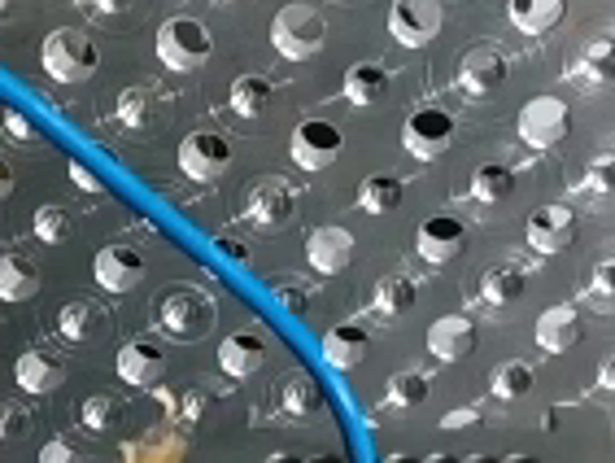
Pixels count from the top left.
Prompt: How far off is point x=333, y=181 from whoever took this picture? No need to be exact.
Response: Point x=333, y=181 sits about 23 cm away.

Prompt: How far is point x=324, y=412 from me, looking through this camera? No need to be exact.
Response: Approximately 25 cm.

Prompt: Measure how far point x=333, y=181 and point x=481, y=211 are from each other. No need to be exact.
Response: Straight line: 3 cm.

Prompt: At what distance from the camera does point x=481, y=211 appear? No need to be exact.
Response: That's 23 cm.

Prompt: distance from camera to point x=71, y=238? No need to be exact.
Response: 24 cm from the camera.

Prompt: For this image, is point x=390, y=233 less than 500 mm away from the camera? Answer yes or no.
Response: yes

